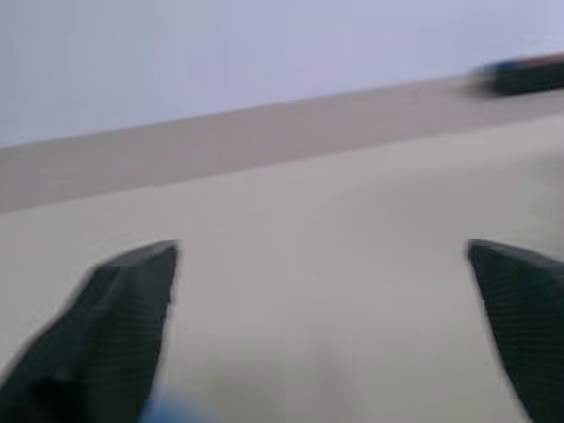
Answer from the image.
Please identify which of pixel column 536, row 265 and pixel column 171, row 275 is nearest the camera. pixel column 536, row 265
i need the depth for pixel column 147, row 361
(Unit: centimetres) Digits only. 7.8
what's the real distance pixel column 171, row 275 to pixel column 161, row 307
(Unit: centimetres) Digits only. 0.9
Depth estimate for pixel column 507, row 251, please. (Unit: centimetres) Digits only. 8.5
Looking at this photo, what's the depth of pixel column 161, row 307 (centimetres)? Digits only. 8.7
How far is pixel column 536, row 265 to pixel column 147, row 361 (centimetres)? Digits only. 7.6
So how far away from us is pixel column 501, row 297 in this picture (centimetres)? Digits only. 8.6
